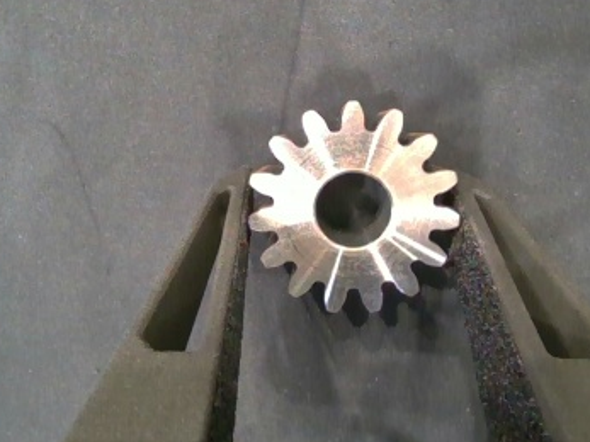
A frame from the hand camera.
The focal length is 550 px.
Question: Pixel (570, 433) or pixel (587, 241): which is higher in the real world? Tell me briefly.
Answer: Pixel (570, 433) is higher.

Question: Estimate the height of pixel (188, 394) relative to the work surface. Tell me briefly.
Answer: Its height is 6.7 centimetres.

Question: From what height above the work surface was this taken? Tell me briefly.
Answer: It's 13.3 centimetres up.

